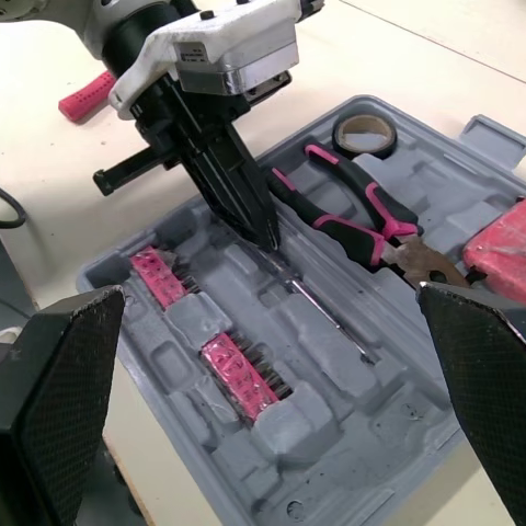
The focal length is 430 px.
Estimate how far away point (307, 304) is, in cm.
23.4
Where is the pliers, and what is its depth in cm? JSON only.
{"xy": [398, 246], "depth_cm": 24.8}
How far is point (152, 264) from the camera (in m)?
0.259
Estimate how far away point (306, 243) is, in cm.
25.3
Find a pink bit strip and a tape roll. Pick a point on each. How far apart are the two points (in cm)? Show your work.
Pink bit strip: pixel (244, 382), depth: about 21.2 cm
Tape roll: pixel (358, 134), depth: about 30.7 cm
Gap in the image plane: about 17.6 cm
Depth gap = 30.7 - 21.2 = 9.5 cm
Total distance = sqrt(gap in the image plane^2 + depth gap^2) = sqrt(17.6^2 + 9.5^2) = 20.0 cm
